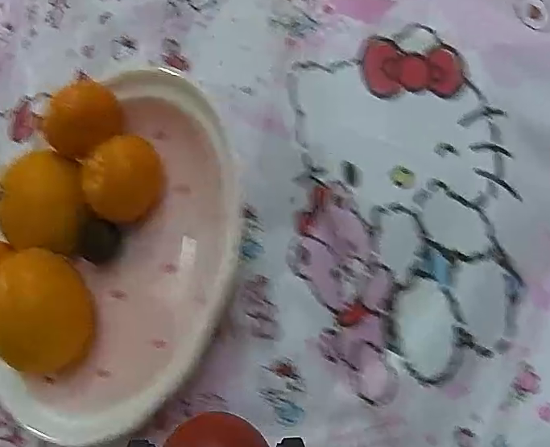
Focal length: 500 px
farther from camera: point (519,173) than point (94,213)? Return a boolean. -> False
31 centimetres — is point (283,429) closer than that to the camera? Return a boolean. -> True
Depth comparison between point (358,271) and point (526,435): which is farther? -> Point (358,271)
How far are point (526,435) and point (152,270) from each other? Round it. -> ~18 centimetres
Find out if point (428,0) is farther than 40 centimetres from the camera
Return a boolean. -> False
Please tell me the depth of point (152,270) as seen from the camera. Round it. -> ~24 centimetres
